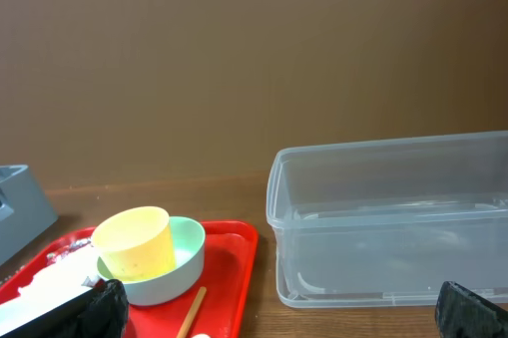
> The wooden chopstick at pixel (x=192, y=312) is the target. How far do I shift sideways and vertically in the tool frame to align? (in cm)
left by 9.1 centimeters, down by 18.6 centimeters
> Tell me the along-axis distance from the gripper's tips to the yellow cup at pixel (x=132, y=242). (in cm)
19.8 centimeters
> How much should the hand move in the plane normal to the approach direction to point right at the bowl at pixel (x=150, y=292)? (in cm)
left by 13.2 centimeters, down by 16.6 centimeters
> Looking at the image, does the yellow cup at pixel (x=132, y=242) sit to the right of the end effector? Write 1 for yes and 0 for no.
0
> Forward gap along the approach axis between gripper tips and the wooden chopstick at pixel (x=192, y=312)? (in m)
0.167 meters
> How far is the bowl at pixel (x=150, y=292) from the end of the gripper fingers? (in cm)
27.3 centimeters
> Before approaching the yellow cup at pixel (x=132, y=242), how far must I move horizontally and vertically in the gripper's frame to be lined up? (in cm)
left by 15.3 centimeters, down by 12.4 centimeters
